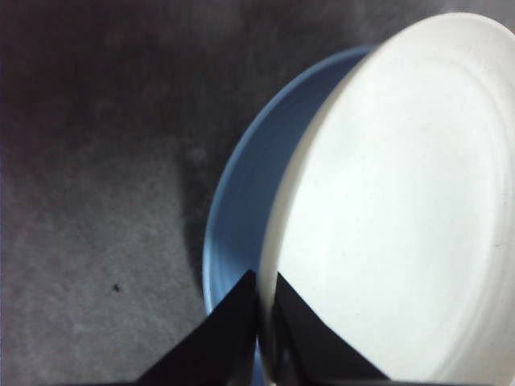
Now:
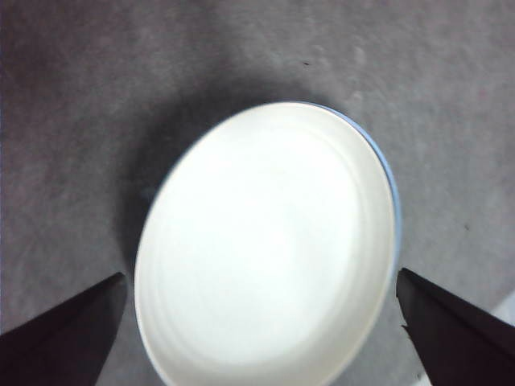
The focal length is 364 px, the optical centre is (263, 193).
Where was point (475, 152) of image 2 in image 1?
out of view
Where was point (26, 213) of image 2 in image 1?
[38, 166]
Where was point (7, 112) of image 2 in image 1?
[25, 20]
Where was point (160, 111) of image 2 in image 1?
[224, 51]
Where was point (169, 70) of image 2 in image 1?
out of view
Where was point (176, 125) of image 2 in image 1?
[241, 73]
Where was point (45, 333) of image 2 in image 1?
on the gripper
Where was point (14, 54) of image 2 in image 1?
out of view
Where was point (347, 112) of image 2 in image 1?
hidden
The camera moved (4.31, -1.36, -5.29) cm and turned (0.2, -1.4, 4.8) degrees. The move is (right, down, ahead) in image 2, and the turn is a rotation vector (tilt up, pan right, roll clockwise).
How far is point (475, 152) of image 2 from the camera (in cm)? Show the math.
Match in image 1: out of view, so can't triangulate
Depth ≈ 36.7 cm
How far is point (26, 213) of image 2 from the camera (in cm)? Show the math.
Match in image 1: (38, 166)
Lens distortion: small
Corrected for the turn = (38, 166) rotated by (-0.2, 1.4, -4.8) degrees = (49, 186)
Parallax in y = 186 - 213 = -27 px
Pixels from centre = 186 - 193 = -7 px
Depth = (focal length × move down - pixels from centre × move ahead) / parallax = (364 × (-1.36) - (-7) × (-5.29)) / (-27) = (-495.04 - 37.03) / (-27) = -532.07 / (-27) = 19.7 cm
